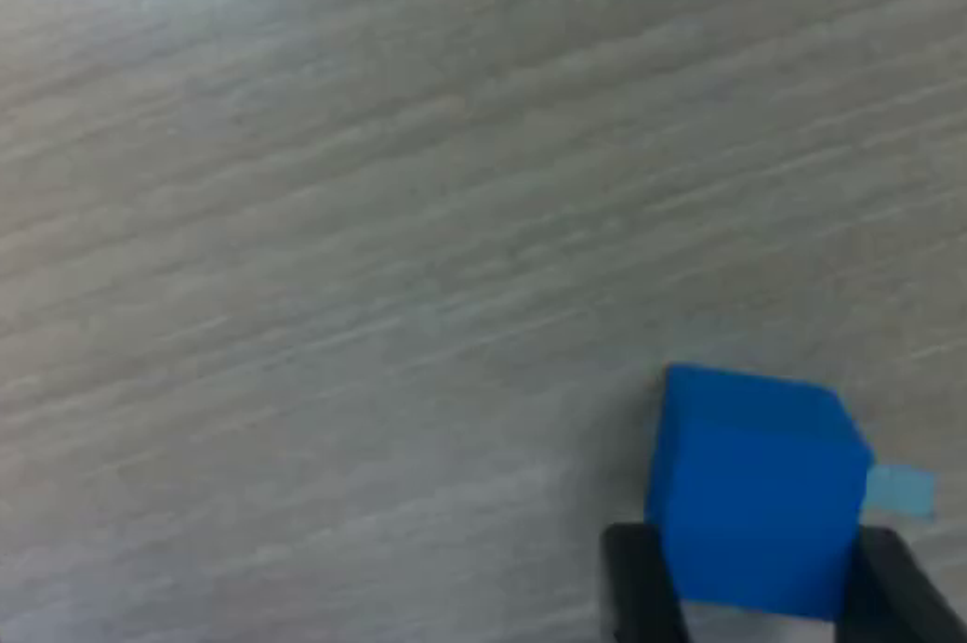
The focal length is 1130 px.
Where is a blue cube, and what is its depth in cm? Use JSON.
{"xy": [761, 461], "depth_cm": 15.0}
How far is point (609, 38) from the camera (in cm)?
16.8
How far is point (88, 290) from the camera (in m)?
0.179
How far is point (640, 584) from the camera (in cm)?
13.9
